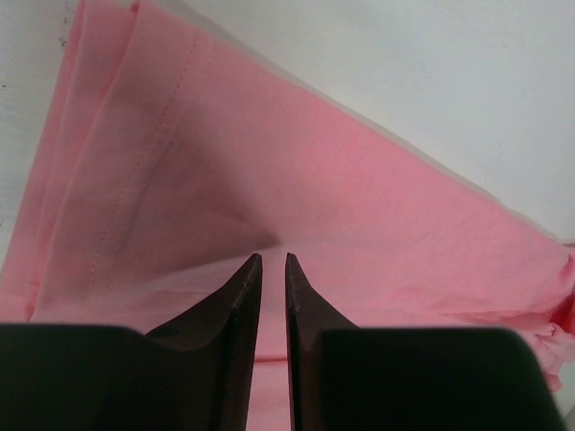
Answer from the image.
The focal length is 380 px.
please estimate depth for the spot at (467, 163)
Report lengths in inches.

8.4

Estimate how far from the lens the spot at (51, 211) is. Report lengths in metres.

0.120

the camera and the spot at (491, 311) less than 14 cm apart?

No.

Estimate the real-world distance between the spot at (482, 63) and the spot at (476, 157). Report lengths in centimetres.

5.3

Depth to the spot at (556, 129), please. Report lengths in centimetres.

24.2

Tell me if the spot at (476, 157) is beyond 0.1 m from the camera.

Yes.

